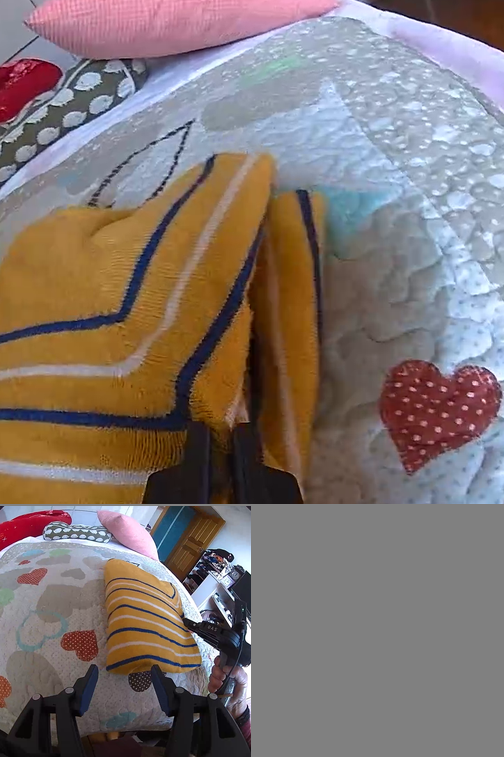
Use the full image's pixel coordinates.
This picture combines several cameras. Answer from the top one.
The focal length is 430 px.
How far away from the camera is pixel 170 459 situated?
0.376ft

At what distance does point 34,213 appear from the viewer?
450 millimetres

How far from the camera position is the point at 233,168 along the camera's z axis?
0.189 meters

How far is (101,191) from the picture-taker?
396 millimetres

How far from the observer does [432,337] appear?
0.503 ft

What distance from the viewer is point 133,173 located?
38.5 centimetres

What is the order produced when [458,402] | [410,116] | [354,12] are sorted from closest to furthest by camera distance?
[458,402] < [410,116] < [354,12]

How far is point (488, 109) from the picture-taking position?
23.5 cm

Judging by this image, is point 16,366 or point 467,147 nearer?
point 16,366

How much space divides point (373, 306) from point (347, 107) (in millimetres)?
176

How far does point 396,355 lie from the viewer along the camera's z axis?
0.509ft

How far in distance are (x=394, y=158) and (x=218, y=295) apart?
0.145m

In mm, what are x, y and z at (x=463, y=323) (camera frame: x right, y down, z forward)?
(83, 25, 151)

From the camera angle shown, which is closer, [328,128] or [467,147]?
[467,147]

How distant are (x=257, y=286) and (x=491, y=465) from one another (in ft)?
0.356

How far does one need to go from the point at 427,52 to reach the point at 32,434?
0.384 meters

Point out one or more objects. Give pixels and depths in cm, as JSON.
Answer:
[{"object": "yellow garment", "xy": [84, 372], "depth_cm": 13.9}]

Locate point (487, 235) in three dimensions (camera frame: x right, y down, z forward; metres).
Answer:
(0.105, -0.011, 0.171)
